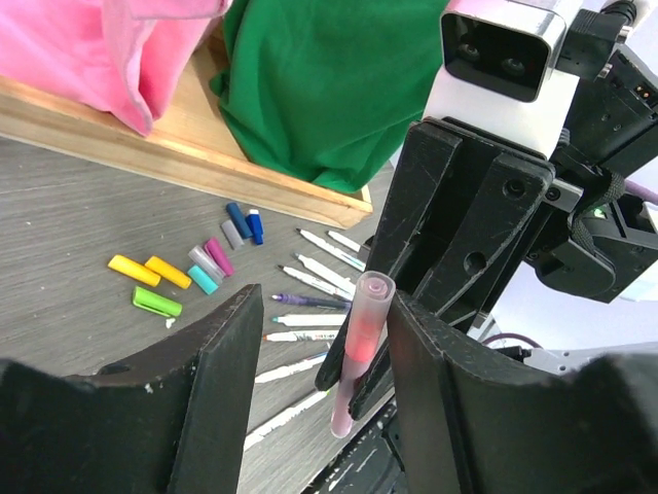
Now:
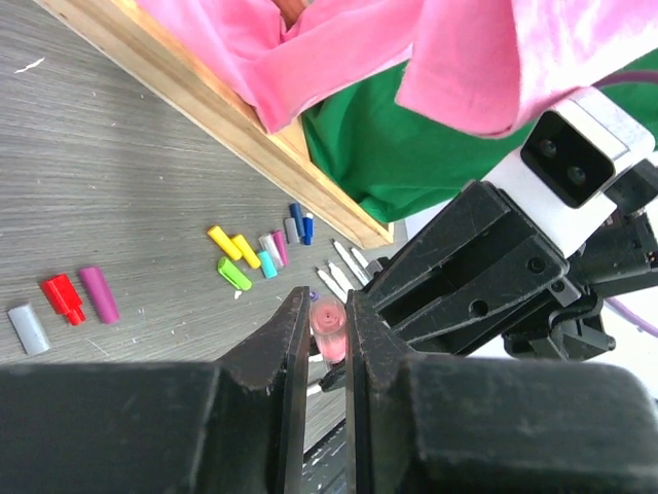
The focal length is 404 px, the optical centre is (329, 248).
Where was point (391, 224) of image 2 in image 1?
[364, 190]
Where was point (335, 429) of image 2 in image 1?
[353, 442]
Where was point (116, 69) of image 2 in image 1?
out of view
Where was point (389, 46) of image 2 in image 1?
out of view
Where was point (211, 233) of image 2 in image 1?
[112, 264]
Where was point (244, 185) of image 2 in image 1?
[153, 202]
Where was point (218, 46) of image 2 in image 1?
[44, 61]
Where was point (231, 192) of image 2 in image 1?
[136, 214]
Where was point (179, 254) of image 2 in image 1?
[72, 299]
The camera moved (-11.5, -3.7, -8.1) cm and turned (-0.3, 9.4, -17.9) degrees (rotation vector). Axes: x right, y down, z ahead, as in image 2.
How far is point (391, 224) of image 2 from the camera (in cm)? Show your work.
Same point in image 1: (364, 190)
Lens distortion: small
Without the rotation = (364, 190) rotated by (0.3, -9.4, 17.9) degrees = (315, 191)
Disparity in x = 315 - 391 = -76 px
Pixels from centre = 315 - 329 = -14 px
Depth = (focal length * move right - pixels from centre * move ahead) / disparity = (404 * (-11.5) - (-14) * (-8.1)) / (-76) = (-4646 - 113.4) / (-76) = -4759.4 / (-76) = 62.6 cm
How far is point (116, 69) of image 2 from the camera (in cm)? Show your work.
Same point in image 1: out of view, so can't triangulate
Estimated depth: about 32.2 cm
